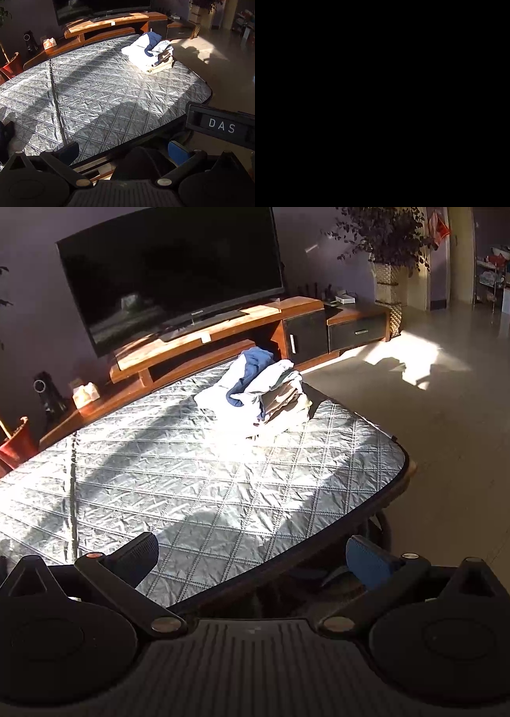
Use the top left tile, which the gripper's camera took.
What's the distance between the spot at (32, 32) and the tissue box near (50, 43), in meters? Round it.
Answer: 0.26
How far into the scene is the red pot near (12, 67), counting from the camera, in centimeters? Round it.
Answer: 90
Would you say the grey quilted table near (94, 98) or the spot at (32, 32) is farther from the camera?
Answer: spot at (32, 32)
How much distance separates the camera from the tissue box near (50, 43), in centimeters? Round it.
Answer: 111
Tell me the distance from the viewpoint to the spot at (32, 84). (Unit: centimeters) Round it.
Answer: 58
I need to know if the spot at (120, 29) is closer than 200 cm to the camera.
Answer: yes
